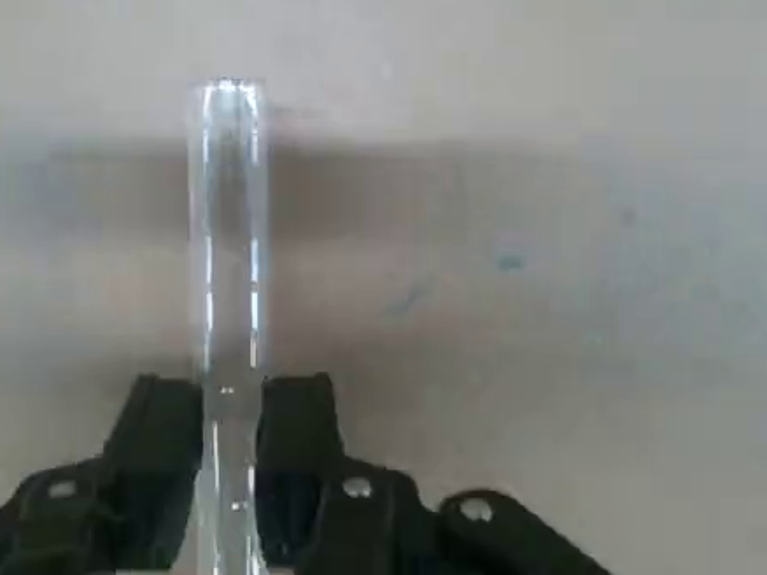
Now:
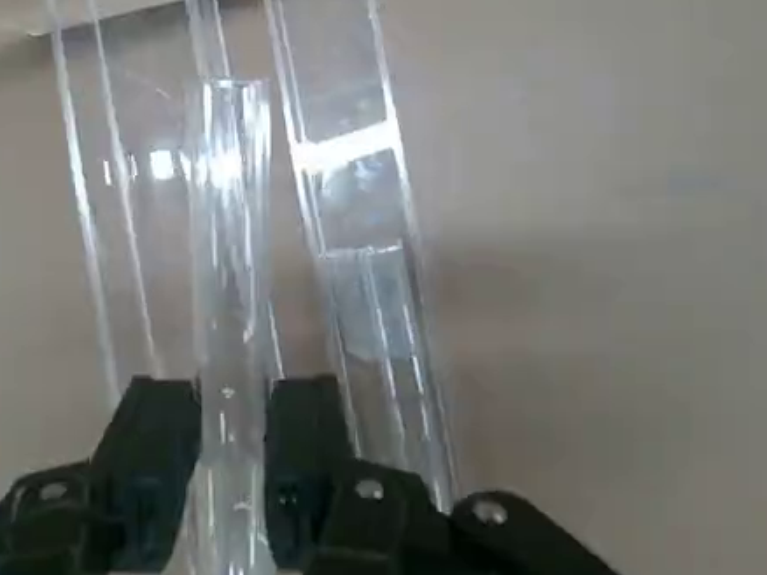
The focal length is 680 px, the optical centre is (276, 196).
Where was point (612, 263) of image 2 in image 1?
out of view
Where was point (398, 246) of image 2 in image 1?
out of view
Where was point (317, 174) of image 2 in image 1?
out of view
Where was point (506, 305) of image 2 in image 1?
out of view
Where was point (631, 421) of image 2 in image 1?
out of view
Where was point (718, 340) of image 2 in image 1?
out of view
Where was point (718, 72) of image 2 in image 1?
out of view
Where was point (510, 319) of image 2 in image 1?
out of view
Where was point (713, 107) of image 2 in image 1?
out of view
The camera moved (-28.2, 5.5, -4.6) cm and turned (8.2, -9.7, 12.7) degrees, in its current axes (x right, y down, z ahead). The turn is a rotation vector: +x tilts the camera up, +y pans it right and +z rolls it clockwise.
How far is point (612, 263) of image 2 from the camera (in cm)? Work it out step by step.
In image 1: out of view, so can't triangulate
Depth ≈ 27.4 cm
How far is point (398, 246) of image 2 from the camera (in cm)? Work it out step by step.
In image 1: out of view, so can't triangulate
Depth ≈ 28.7 cm
